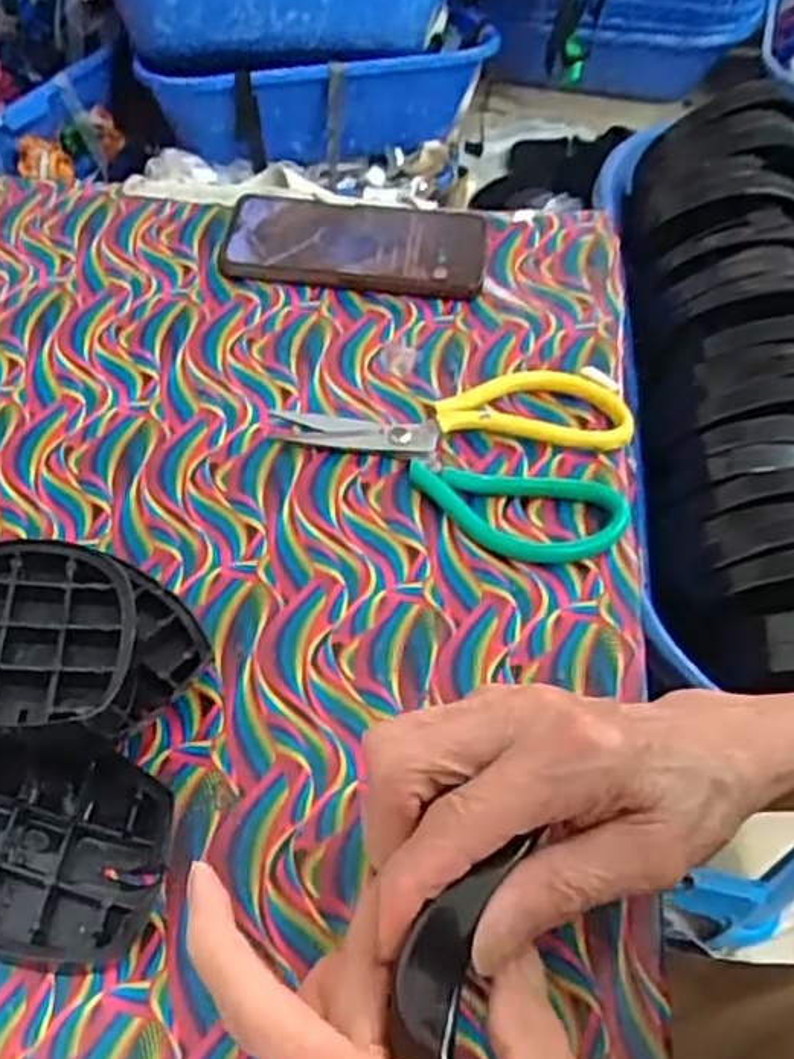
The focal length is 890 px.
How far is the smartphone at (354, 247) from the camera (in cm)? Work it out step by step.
Edges: (223, 238), (487, 261)
Physical size across the line of sight ≈ 16.6 cm
Size in the image = sqrt((487 - 223)^2 + (261 - 238)^2) = 265 px
Distance = focal length * physical size / size in the image = 890 * 16.6 / 265 = 55.8 cm
